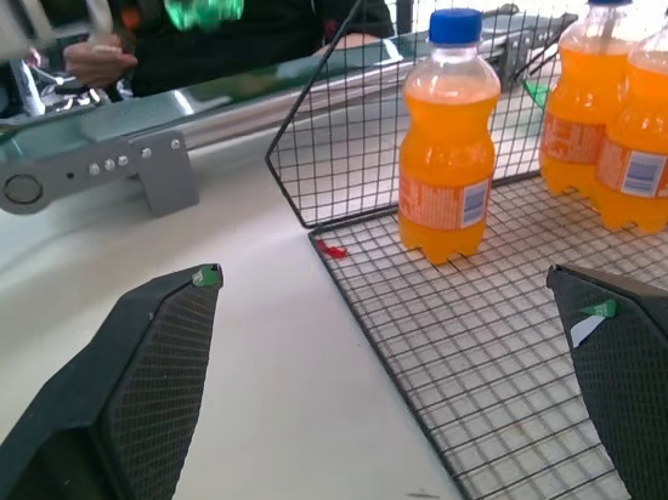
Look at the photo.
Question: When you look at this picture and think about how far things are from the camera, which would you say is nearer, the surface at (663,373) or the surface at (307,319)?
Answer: surface at (663,373)

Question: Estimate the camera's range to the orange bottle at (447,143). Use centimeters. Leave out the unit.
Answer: 29

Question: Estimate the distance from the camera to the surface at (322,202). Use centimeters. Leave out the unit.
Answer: 42

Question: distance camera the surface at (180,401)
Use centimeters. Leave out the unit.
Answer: 8

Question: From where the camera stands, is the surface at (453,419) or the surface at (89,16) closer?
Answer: surface at (453,419)

